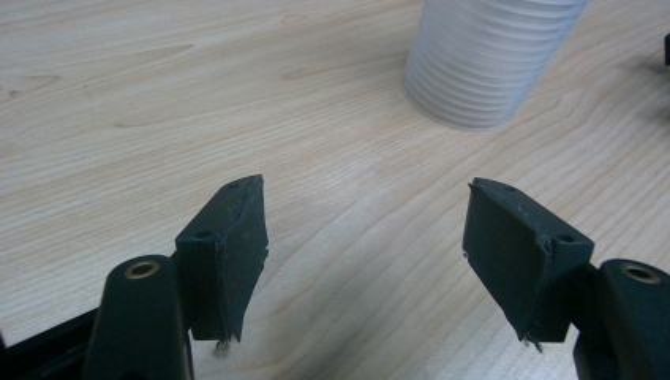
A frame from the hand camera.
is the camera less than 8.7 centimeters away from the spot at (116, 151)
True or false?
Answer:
false
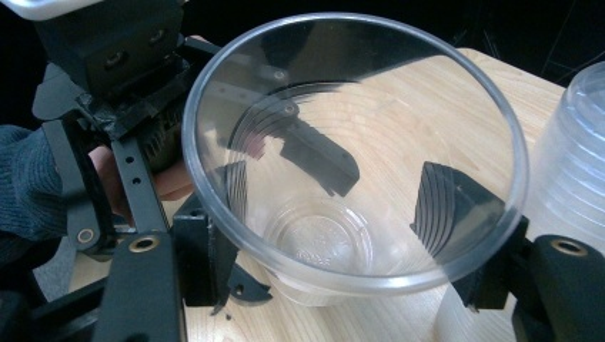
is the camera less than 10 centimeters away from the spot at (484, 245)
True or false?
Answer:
true
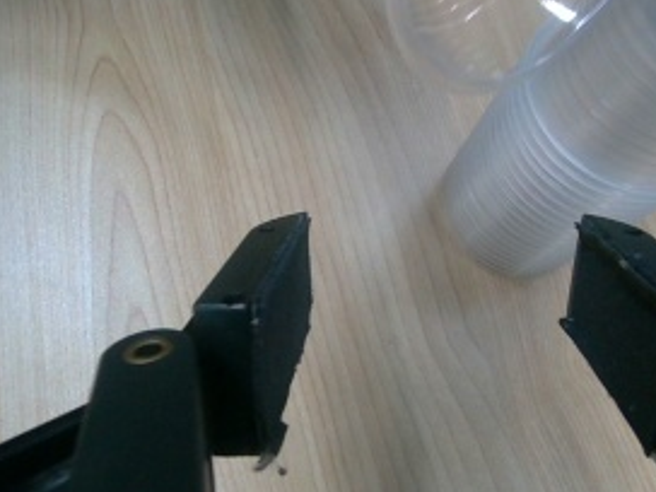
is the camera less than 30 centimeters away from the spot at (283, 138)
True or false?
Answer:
true
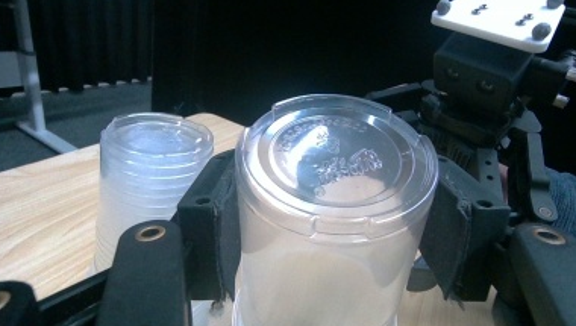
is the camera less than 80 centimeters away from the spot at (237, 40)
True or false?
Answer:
false
